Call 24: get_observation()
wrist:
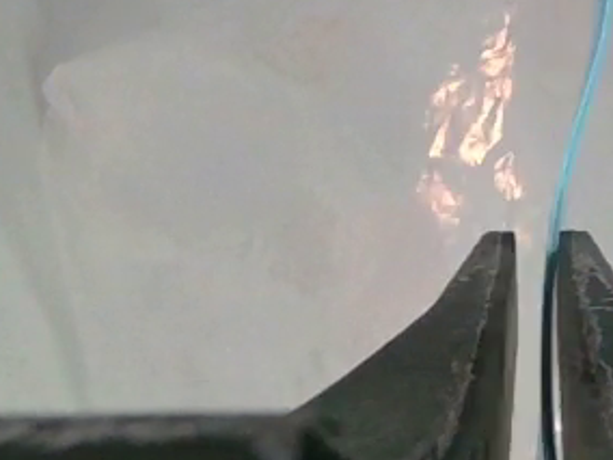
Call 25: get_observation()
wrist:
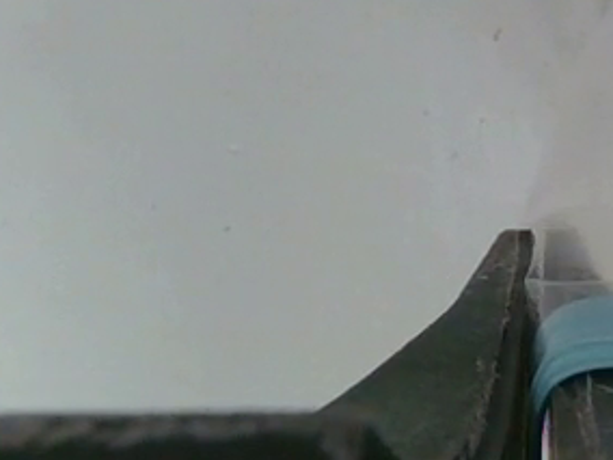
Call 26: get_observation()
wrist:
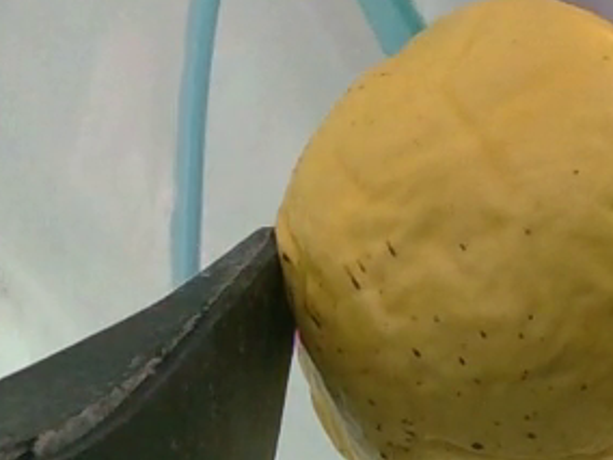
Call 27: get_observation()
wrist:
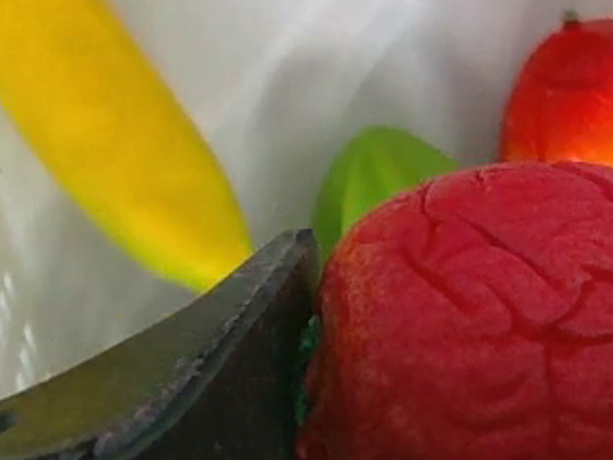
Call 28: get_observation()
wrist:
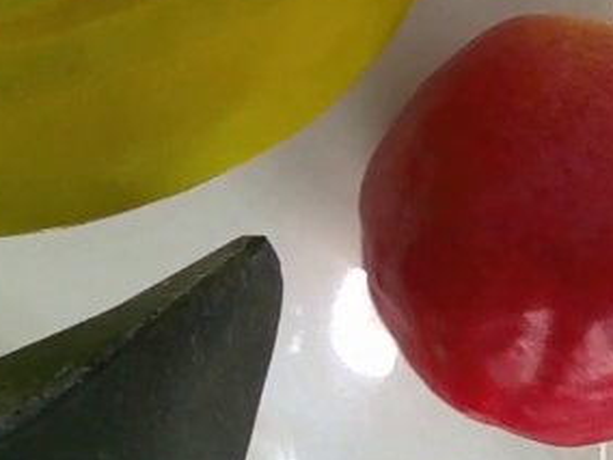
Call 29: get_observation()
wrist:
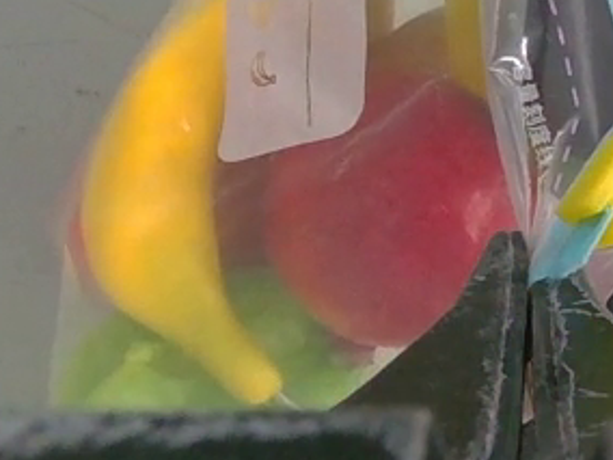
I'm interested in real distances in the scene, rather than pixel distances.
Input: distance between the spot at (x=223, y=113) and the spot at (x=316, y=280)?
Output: 5 centimeters
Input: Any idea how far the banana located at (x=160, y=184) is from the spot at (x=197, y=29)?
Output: 4 centimeters
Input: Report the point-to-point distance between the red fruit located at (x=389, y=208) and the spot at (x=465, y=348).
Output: 12 centimeters
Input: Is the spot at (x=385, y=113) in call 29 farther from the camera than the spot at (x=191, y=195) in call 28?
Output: Yes
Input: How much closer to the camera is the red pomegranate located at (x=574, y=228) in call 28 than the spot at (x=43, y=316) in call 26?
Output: 28 centimeters
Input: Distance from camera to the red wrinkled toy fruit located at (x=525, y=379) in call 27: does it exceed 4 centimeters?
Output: Yes
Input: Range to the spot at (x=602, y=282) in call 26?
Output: 11 centimeters
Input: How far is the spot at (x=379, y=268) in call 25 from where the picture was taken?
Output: 37 centimeters
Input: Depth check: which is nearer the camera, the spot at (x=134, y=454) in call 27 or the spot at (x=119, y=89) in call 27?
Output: The spot at (x=134, y=454) in call 27
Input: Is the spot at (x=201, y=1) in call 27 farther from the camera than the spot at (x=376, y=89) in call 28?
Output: Yes
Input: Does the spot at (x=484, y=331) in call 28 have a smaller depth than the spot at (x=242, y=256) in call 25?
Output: Yes
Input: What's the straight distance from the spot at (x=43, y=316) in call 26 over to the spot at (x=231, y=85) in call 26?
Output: 15 centimeters
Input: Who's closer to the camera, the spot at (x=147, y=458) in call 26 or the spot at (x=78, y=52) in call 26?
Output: The spot at (x=147, y=458) in call 26
